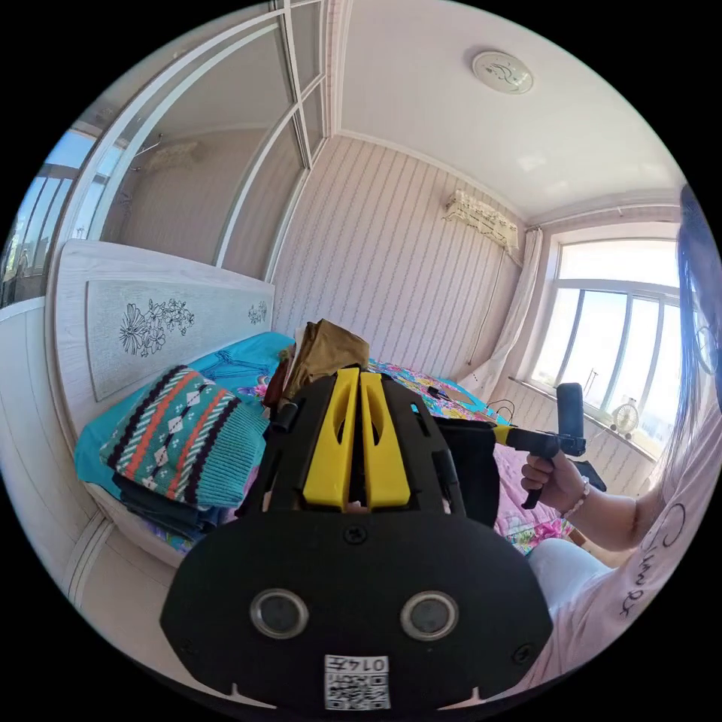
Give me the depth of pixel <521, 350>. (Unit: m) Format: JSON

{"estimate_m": 2.43}

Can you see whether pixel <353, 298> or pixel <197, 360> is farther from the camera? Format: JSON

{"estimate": "pixel <353, 298>"}

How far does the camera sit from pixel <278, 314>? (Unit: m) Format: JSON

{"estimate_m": 2.47}

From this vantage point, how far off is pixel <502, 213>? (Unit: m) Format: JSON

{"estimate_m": 2.26}

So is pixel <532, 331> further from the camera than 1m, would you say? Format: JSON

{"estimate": true}

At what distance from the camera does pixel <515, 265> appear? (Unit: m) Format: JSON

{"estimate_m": 2.50}

